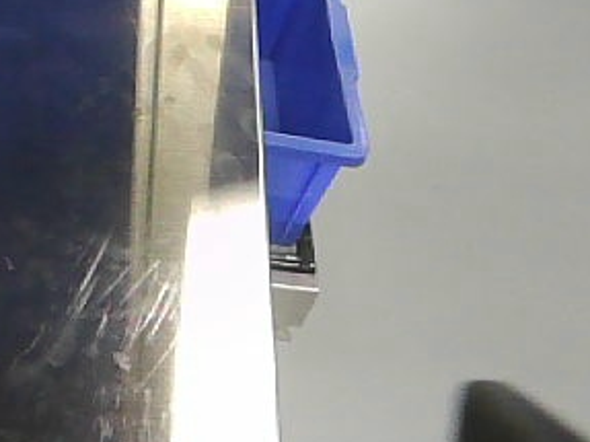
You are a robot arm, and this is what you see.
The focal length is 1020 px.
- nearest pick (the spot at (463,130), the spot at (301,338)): The spot at (301,338).
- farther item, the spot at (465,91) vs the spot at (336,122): The spot at (465,91).
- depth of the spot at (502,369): 1.33 meters.
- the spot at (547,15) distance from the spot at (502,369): 0.74 meters.
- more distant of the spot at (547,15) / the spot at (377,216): The spot at (547,15).
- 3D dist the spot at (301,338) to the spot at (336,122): 0.33 meters.
